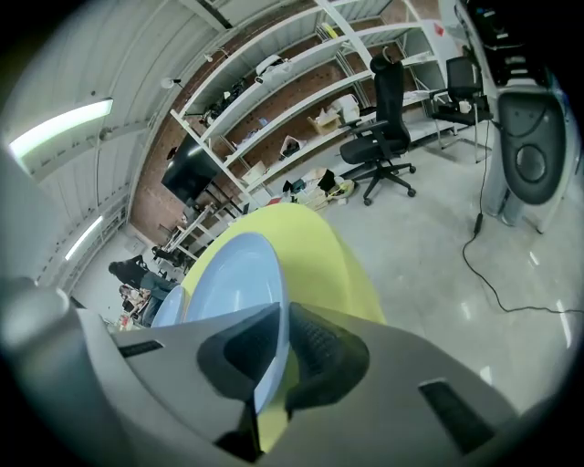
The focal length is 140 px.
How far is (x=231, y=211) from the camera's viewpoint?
2588 mm

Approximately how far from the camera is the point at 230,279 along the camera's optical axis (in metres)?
0.213

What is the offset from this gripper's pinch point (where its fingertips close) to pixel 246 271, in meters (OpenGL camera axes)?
(-0.057, -0.001, -0.097)

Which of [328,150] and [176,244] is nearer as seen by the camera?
[328,150]

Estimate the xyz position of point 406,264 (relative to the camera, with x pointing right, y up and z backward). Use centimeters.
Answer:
(69.6, -16.4, -66.0)

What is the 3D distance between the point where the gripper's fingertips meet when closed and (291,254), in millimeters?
107

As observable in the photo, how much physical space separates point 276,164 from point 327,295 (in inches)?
69.21

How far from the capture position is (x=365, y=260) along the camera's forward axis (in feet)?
2.780

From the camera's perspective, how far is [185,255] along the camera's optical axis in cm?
318.2

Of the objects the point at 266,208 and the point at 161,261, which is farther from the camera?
the point at 161,261

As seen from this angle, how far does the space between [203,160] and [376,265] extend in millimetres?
2274

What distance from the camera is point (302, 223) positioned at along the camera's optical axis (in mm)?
244

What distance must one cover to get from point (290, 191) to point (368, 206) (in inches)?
35.54

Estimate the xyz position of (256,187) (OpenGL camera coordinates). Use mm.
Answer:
(-540, 833, -2244)

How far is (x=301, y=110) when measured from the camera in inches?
57.38

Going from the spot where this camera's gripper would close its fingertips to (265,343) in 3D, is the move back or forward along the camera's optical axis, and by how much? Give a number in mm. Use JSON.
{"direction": "back", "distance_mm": 25}

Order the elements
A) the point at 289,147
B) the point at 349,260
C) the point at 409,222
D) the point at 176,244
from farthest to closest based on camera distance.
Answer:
1. the point at 176,244
2. the point at 289,147
3. the point at 409,222
4. the point at 349,260

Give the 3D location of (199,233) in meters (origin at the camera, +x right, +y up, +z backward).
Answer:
(-2.235, 0.058, -3.114)

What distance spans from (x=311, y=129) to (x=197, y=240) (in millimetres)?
3493

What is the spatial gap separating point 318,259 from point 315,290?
0.041m

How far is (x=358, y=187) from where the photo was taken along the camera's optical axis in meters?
1.339

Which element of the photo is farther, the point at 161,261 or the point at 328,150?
the point at 161,261

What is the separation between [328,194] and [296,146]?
26.18 inches

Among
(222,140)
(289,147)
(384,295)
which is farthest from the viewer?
(222,140)

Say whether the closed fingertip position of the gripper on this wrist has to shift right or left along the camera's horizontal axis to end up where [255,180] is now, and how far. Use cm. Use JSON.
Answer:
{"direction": "left", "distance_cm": 40.8}

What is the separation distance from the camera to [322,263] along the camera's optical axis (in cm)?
16.6

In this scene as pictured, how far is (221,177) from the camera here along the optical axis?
223.9cm
